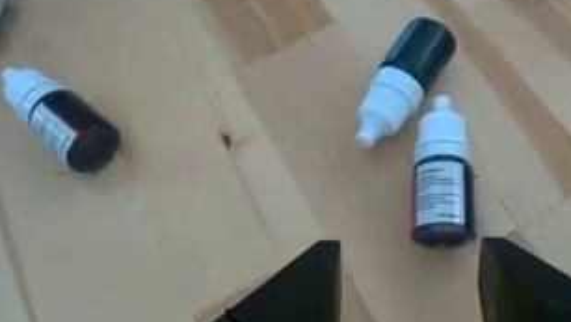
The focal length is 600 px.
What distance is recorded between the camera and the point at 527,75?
204 millimetres

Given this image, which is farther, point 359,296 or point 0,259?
point 0,259

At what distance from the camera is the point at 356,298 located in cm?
17.7

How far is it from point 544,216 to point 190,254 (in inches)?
4.36

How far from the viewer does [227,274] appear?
7.35 inches

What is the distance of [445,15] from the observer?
22.0 cm

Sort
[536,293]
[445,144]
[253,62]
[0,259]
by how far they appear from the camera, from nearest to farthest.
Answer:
[536,293]
[445,144]
[0,259]
[253,62]

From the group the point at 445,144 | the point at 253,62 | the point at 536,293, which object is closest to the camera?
the point at 536,293

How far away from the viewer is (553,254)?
175 millimetres

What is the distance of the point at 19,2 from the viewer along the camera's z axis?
250 mm

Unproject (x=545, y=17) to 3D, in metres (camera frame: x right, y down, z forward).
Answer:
(0.097, -0.053, 0.214)

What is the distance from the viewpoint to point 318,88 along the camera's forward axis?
8.38 inches

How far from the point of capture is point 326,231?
188mm

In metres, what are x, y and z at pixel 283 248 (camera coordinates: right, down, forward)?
(0.000, 0.027, 0.188)

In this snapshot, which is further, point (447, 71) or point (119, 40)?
point (119, 40)

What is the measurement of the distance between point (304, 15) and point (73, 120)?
0.090 meters

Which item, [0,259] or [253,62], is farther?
[253,62]

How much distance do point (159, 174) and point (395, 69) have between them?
0.085 meters

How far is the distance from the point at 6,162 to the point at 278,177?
93 millimetres

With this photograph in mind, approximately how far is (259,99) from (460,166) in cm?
7.6

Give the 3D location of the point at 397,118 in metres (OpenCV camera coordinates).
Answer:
(0.036, -0.014, 0.189)

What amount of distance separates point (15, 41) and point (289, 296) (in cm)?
19.9

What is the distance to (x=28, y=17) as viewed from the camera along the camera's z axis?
24.5 centimetres
